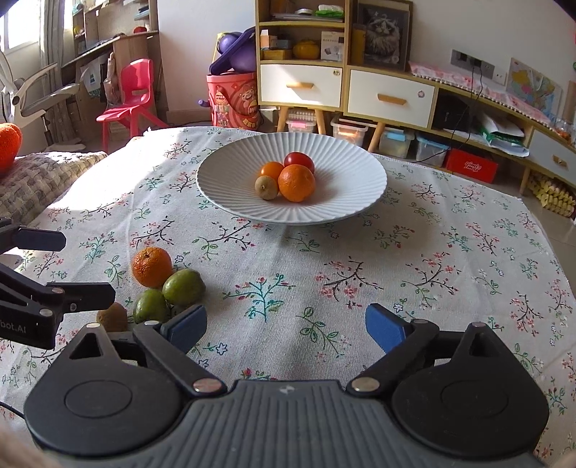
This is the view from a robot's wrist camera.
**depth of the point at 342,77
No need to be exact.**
0.92 meters

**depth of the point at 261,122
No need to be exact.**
1.31 meters

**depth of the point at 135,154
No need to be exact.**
0.40 meters

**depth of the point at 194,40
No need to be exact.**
1.14 meters

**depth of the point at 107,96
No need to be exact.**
1.15 meters

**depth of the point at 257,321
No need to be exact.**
0.19 meters

